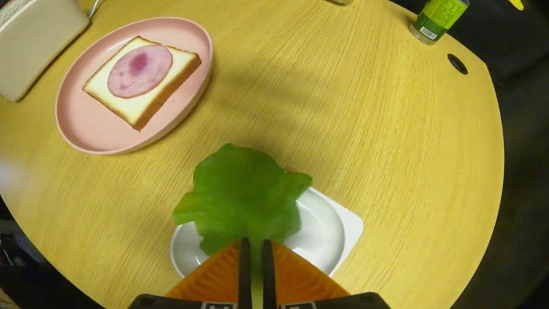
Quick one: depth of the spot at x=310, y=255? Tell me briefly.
About 18.9cm from the camera.
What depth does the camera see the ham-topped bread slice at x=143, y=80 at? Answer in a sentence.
The ham-topped bread slice at x=143, y=80 sits about 19.3cm away.
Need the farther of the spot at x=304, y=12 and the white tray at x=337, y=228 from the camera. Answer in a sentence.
The spot at x=304, y=12 lies farther out.
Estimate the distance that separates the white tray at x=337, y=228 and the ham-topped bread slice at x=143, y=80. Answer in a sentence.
I get 25.3cm.
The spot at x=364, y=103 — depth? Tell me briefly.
Depth: 24.3cm.
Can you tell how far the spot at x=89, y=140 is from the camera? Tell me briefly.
Roughly 18.8cm.
